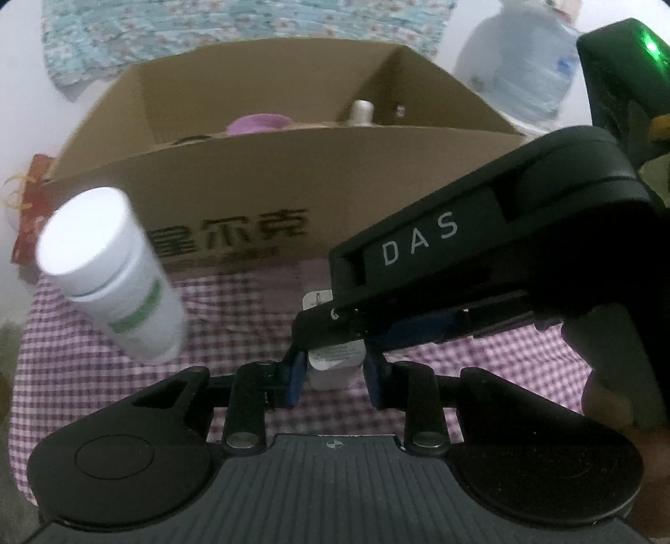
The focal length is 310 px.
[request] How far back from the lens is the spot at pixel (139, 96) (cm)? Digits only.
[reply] 23.4
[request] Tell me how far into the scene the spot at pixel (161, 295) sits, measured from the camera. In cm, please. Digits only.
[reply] 14.1
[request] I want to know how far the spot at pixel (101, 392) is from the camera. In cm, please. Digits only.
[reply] 15.0
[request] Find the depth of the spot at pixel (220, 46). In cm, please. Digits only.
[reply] 23.3
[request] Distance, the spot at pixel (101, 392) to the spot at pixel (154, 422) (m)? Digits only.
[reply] 0.144
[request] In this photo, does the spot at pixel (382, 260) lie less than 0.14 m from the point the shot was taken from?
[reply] Yes
